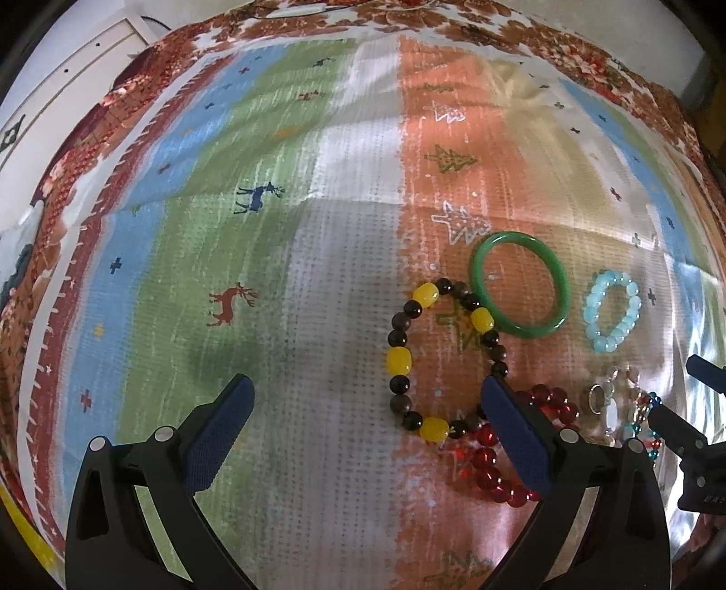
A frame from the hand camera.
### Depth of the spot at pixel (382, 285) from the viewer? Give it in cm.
15.6

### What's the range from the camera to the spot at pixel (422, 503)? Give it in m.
0.111

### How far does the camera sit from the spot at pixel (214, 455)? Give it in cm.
6.9

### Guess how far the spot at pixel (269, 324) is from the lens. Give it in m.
0.146

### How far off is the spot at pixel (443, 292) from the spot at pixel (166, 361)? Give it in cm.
17.3

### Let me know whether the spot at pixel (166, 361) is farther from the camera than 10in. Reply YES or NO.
NO

